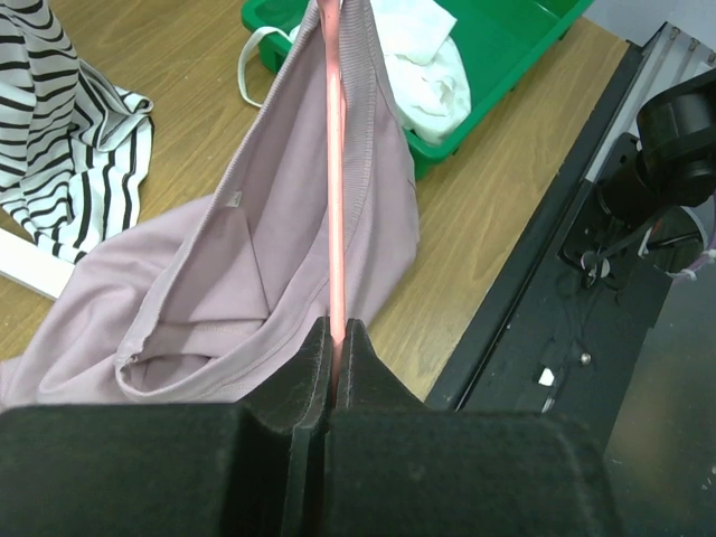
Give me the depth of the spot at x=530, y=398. ~15.2 inches
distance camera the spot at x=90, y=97 ~14.7 inches
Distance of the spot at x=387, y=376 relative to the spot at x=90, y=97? ~16.0 inches
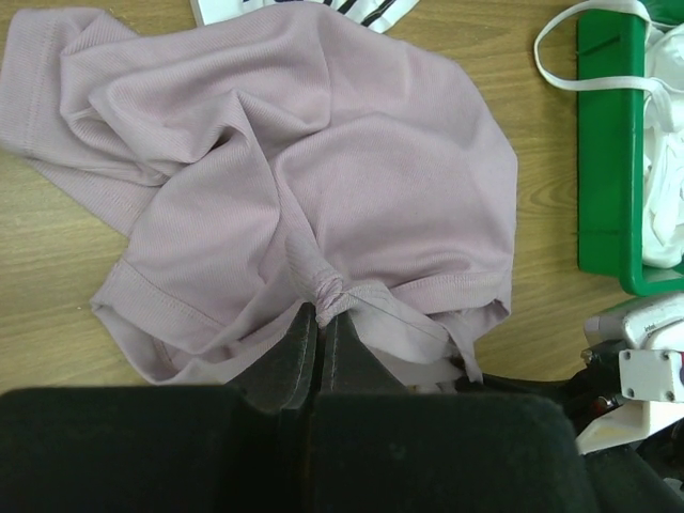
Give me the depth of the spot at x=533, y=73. ~13.5 inches
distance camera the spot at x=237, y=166 ~9.3 inches
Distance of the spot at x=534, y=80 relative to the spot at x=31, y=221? ~14.8 inches
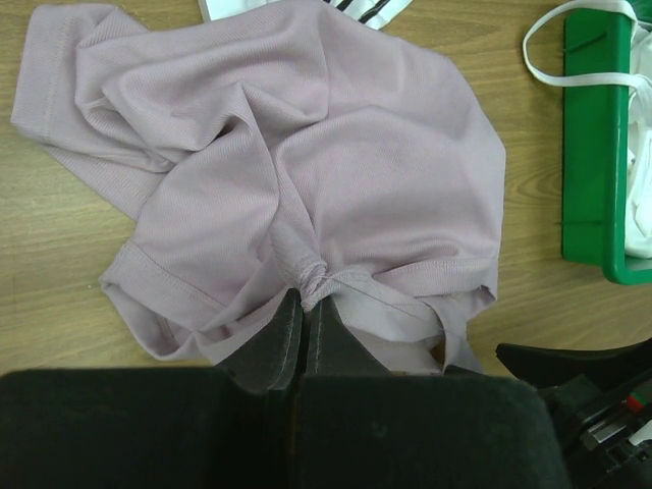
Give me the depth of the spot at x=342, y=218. ~10.4 inches
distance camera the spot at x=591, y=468 ~7.2 inches
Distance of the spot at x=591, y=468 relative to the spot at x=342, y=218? ~7.2 inches
